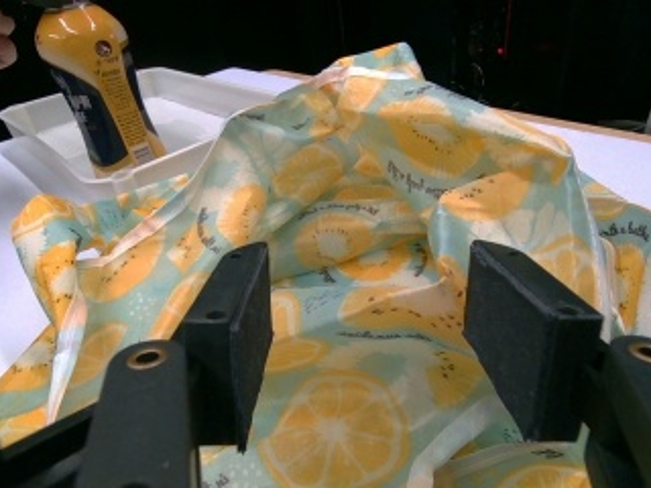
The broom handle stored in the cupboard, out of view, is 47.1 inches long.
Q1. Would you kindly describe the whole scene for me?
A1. A crumpled piece of fabric with a citrus fruit print is spread over a white surface, with the dark jaws of a gripper in front of it. Behind it on the left, a bottle with an orange and dark design stands by a white container, and part of a hand shows at the edge. The background is mostly dark.

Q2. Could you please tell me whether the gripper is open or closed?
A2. It is open.

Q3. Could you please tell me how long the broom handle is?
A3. The broom handle is 47.1 inches long.

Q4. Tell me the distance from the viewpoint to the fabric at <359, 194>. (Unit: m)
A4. Around 0.26 meters

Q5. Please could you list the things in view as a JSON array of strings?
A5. ["fruit-printed fabric", "bottle", "white container", "gripper jaws", "white surface", "part of a hand"]

